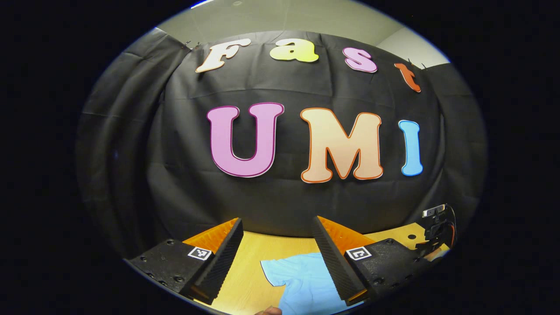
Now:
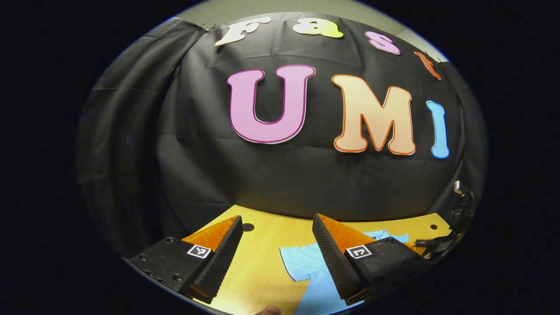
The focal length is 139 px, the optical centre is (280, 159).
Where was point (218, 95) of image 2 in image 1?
[200, 128]
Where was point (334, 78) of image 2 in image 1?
[302, 114]
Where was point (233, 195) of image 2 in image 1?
[219, 218]
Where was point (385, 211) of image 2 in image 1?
[356, 227]
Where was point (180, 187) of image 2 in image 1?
[171, 211]
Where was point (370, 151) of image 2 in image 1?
[336, 180]
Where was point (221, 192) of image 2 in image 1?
[208, 215]
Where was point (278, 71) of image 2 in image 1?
[251, 110]
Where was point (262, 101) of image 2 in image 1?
[238, 138]
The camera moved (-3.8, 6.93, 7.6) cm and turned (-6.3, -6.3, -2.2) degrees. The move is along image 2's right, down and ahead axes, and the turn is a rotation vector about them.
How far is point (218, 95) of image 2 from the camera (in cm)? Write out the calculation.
Same point in image 1: (200, 128)
Lens distortion: too large to triangulate
Estimated depth: about 44.7 cm
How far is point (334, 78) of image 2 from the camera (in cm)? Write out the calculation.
Same point in image 1: (302, 114)
Lens distortion: too large to triangulate
Estimated depth: about 36.1 cm
